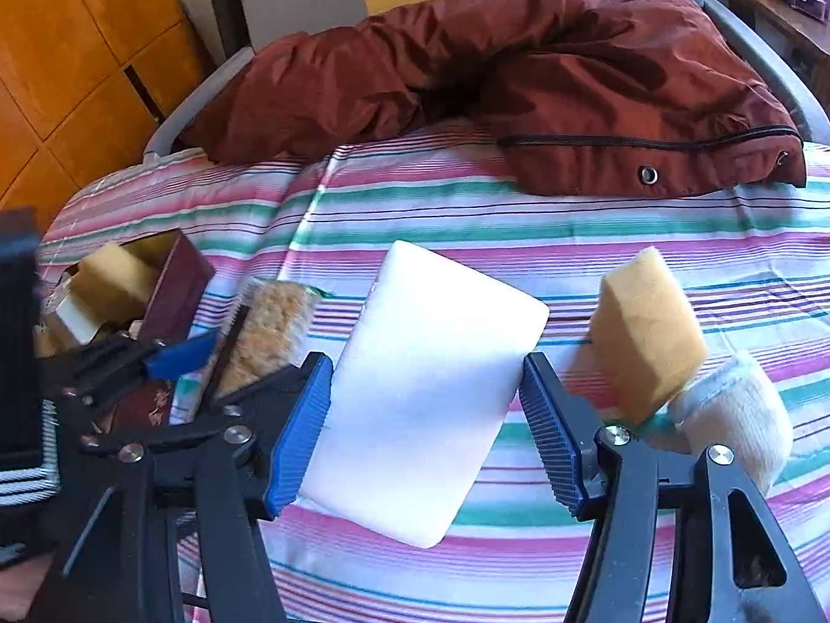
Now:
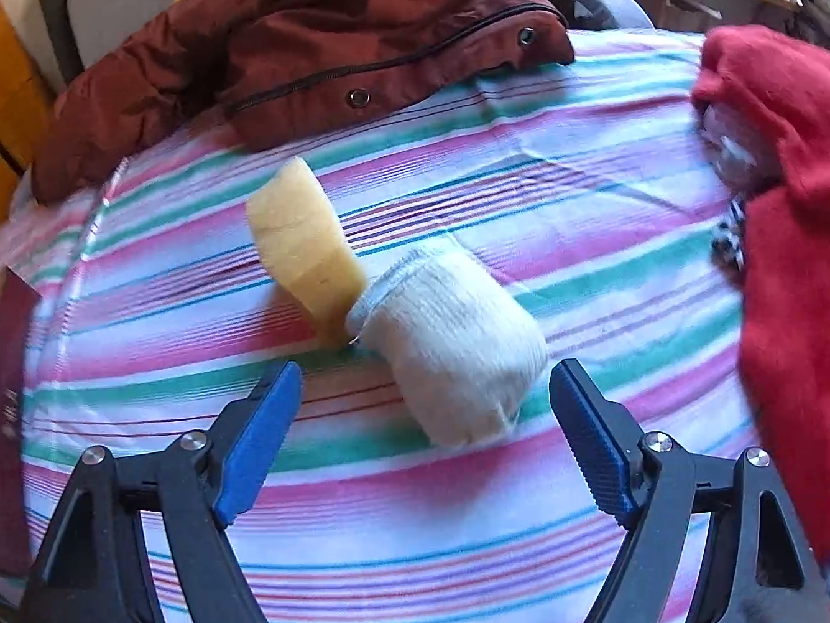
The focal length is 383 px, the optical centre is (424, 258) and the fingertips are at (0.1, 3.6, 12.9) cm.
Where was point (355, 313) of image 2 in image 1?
[685, 402]
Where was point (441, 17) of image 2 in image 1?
[715, 112]
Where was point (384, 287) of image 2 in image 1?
[713, 385]
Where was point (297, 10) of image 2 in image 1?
[593, 61]
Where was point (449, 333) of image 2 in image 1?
[758, 430]
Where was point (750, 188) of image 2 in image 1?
out of view
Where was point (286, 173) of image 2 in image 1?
[651, 260]
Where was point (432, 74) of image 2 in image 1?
[710, 172]
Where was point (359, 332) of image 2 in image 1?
[685, 419]
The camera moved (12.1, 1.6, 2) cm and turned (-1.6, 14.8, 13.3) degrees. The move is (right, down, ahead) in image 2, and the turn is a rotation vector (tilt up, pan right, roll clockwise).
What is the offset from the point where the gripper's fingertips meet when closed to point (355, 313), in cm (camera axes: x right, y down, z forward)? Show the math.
Same point in image 1: (685, 402)
Lens distortion: too large to triangulate
Estimated depth ≈ 13.8 cm
Right of the camera = (x − centre x) × depth ÷ focal length = (355 − 424) × 13.8 ÷ 383 = -2.5 cm
Down from the camera = (y − centre y) × depth ÷ focal length = (313 − 258) × 13.8 ÷ 383 = 2.0 cm
From the fingertips = (right, down, depth) − fingertips = (-2.5, 2.0, 13.8) − (0.1, 3.6, 12.9) = (-2.6, -1.6, 0.9) cm
Would closing now pinch that exact spot? maybe
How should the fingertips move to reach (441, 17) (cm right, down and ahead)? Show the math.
Same point in image 1: (715, 112)
Lens distortion: too large to triangulate
Estimated depth ≈ 24.5 cm
Right of the camera ≈ 1.3 cm
Down from the camera ≈ -18.0 cm
From the fingertips = (right, down, depth) − fingertips = (1.3, -18.0, 24.5) − (0.1, 3.6, 12.9) = (1.2, -21.6, 11.6) cm
Would closing now pinch that exact spot? no
